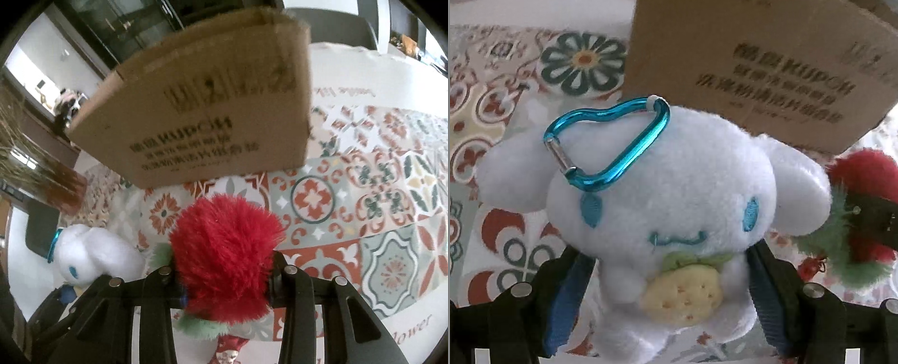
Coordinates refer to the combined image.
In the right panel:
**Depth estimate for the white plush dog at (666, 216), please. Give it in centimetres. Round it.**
The camera is 9 centimetres from the white plush dog at (666, 216).

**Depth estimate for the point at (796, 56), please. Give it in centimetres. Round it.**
The camera is 18 centimetres from the point at (796, 56).

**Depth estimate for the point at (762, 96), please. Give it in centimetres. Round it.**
The camera is 21 centimetres from the point at (762, 96).

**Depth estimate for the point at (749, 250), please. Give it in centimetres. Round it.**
The camera is 10 centimetres from the point at (749, 250).

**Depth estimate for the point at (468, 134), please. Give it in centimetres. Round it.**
The camera is 20 centimetres from the point at (468, 134).

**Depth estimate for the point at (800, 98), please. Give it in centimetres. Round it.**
The camera is 21 centimetres from the point at (800, 98).

